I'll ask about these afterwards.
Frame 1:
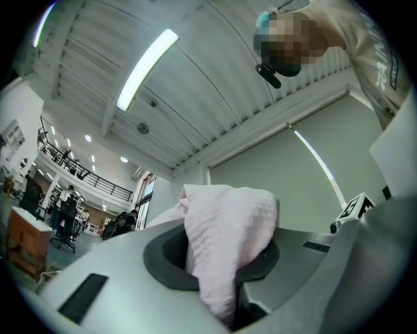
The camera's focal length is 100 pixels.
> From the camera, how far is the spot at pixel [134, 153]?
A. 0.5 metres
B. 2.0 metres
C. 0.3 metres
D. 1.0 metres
B
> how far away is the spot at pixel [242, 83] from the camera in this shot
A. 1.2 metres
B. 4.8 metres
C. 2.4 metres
A
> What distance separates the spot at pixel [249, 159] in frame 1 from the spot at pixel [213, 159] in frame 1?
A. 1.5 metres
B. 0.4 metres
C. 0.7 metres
C
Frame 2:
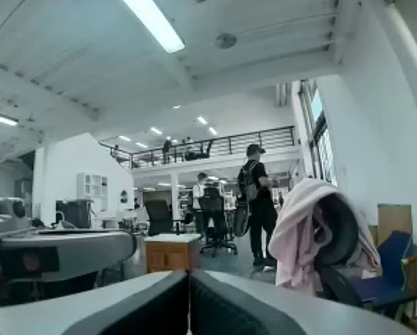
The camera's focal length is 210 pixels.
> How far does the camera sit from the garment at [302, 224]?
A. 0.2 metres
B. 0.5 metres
B
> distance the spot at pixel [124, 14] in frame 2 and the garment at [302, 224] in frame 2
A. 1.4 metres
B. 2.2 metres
B
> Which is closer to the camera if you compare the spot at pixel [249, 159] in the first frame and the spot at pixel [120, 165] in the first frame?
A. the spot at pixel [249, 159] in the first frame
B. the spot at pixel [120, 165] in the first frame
A
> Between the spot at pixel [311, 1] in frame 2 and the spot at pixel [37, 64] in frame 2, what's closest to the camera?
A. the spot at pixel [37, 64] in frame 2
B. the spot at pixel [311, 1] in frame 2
B
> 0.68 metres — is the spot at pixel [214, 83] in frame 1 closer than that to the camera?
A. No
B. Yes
A
